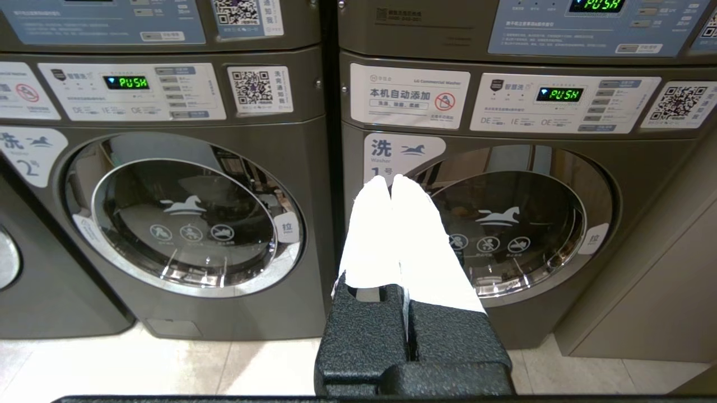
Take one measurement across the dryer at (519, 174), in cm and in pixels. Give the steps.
Real size ≈ 67.2 cm
Edge pixels: (344, 174), (671, 174)
Apparent size = 671 - 344 = 327 px
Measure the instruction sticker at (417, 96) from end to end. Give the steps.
Real size ≈ 19.3 cm
Edge pixels: (351, 92), (464, 100)
Apparent size = √((464 - 351)² + (100 - 92)²) = 113 px
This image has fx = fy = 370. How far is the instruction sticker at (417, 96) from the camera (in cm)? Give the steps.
Distance from the camera = focal length × real size / apparent size = 370 × 19.3 / 113 = 63.2 cm
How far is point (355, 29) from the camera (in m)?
0.56
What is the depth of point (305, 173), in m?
0.78
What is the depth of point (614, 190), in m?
0.77
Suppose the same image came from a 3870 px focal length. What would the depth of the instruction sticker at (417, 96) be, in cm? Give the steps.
Distance from the camera = focal length × real size / apparent size = 3870 × 19.3 / 113 = 661.0 cm
